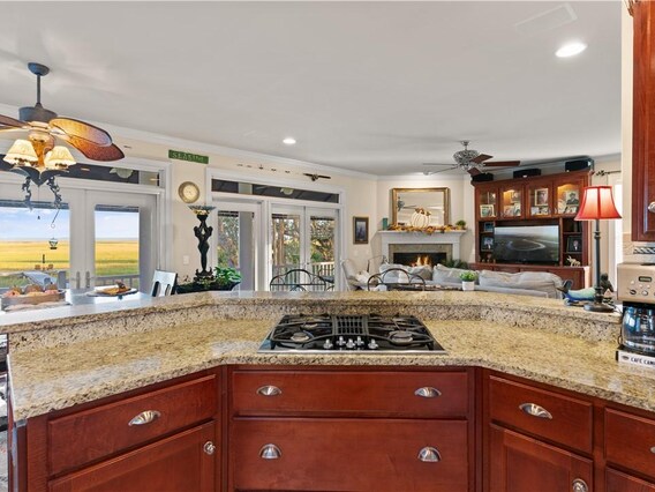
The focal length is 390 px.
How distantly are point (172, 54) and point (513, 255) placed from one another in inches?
257

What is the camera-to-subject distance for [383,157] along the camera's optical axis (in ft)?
20.4

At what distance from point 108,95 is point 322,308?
9.13 ft

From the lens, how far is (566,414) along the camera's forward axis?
131 centimetres

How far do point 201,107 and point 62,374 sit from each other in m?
3.03

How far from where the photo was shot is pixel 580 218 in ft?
6.96

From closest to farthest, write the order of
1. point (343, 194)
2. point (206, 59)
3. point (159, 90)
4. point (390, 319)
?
1. point (390, 319)
2. point (206, 59)
3. point (159, 90)
4. point (343, 194)

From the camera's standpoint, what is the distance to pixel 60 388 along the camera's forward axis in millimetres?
1257

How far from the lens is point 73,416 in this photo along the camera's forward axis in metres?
1.22

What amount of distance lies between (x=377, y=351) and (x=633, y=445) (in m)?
0.86

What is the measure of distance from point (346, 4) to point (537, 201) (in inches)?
239

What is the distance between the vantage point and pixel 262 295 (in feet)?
8.13

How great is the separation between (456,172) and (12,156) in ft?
22.4

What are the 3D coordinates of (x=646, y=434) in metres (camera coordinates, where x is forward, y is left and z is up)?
(1.15, -0.95, -0.56)

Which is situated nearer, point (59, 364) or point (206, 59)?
point (59, 364)

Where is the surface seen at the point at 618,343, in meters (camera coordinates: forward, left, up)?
(1.71, -1.29, -0.43)

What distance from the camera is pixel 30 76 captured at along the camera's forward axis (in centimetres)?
304

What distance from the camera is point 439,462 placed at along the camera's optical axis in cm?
156

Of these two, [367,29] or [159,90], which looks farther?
[159,90]

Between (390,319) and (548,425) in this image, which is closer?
(548,425)

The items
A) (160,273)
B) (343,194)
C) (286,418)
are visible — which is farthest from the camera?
(343,194)

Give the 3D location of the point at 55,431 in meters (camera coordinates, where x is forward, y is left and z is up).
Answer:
(1.18, 0.82, -0.56)

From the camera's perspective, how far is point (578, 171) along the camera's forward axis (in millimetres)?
6298
